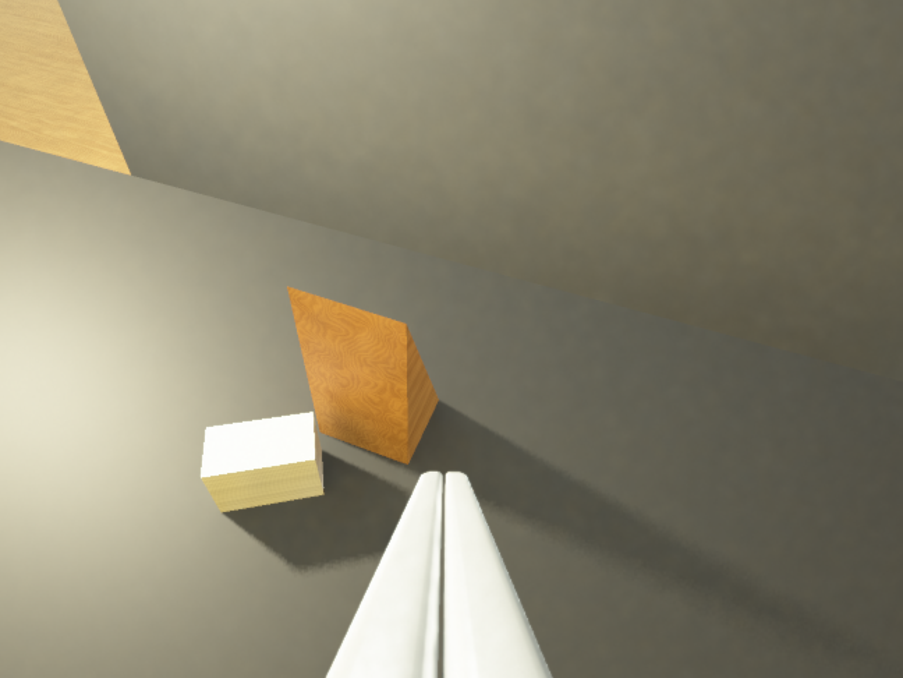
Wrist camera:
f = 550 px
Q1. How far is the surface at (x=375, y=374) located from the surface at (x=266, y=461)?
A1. roughly 3.9 in

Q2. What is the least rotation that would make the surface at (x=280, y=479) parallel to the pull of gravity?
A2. roughly 0°

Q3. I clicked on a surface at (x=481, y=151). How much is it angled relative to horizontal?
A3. roughly 90°

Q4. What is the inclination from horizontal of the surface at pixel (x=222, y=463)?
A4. roughly 0°

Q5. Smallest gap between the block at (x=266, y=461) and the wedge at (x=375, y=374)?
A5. roughly 0.5 in

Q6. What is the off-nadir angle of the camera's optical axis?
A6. roughly 41°

